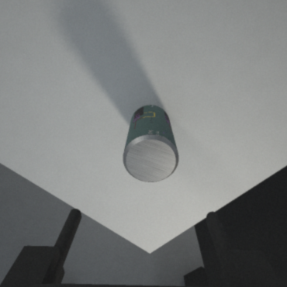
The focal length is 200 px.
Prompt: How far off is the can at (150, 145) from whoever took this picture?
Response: Depth: 8.5 inches.

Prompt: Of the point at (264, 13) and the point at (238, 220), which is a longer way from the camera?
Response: The point at (238, 220) is the farther one.

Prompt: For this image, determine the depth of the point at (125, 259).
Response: Somewhere near 65.7 inches.

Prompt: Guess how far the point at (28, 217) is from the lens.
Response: Close to 57.4 inches.

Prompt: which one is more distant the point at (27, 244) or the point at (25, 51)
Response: The point at (27, 244) lies farther out.

